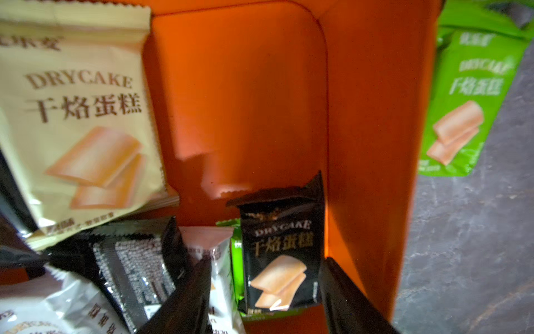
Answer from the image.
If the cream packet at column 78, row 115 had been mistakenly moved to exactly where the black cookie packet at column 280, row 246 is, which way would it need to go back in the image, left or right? Left.
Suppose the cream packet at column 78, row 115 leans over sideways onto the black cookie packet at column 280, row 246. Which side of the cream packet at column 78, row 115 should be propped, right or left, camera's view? Right.
